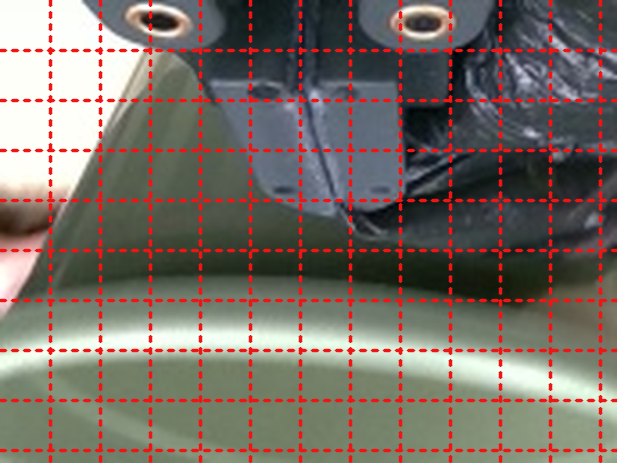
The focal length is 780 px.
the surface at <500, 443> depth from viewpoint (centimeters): 31
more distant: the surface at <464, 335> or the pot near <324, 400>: pot near <324, 400>
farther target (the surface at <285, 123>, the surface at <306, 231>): surface at <306, 231>
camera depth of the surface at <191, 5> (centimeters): 7
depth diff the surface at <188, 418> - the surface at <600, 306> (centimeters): 15
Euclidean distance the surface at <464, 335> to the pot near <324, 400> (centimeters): 20
